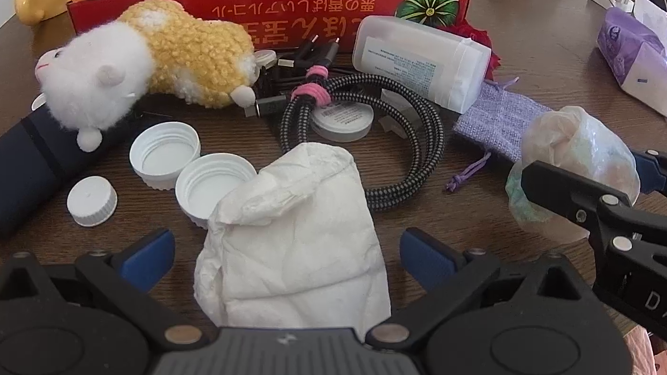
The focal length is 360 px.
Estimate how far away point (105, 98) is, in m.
0.16
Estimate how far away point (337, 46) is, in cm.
22.6
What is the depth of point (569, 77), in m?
0.28
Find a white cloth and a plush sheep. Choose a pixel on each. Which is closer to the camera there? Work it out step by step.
White cloth: at (291, 254), depth: about 14.0 cm
Plush sheep: at (157, 49), depth: about 19.5 cm
Compare the depths: 14.0 < 19.5
Closer to the camera: white cloth
